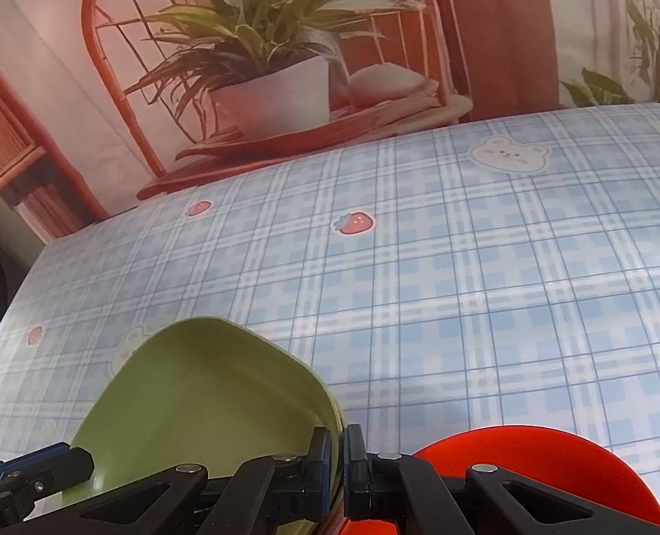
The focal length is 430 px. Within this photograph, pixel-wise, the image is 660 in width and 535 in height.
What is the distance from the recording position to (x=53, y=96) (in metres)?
0.48

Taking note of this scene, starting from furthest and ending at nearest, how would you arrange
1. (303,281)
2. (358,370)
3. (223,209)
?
1. (223,209)
2. (303,281)
3. (358,370)

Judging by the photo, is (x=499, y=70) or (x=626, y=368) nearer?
(x=626, y=368)

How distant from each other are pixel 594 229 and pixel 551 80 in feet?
0.99

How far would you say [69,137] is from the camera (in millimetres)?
525

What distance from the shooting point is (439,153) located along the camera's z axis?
14.12 inches

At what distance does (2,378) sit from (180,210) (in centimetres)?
27.5

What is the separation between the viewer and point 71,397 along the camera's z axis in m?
0.31

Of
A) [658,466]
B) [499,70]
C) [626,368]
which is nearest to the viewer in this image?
[658,466]

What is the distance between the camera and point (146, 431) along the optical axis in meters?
0.20

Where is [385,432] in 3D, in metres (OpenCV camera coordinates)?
(0.028, 0.082, 0.207)

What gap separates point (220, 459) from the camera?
17.9 centimetres

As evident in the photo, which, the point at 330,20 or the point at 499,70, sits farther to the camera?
the point at 499,70

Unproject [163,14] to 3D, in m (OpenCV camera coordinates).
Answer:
(-0.184, -0.293, 0.410)

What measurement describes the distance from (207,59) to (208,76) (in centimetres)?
2.3

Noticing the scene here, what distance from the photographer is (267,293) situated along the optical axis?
30.5 centimetres

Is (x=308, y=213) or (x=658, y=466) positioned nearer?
(x=658, y=466)

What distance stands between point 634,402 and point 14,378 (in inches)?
20.36

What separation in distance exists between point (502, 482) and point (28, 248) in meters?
1.57

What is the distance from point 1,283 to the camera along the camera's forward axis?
111.7 centimetres

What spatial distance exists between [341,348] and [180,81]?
0.40 meters

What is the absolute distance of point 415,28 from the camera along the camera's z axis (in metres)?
0.43

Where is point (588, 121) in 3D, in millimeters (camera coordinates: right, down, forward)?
(231, -142, 333)
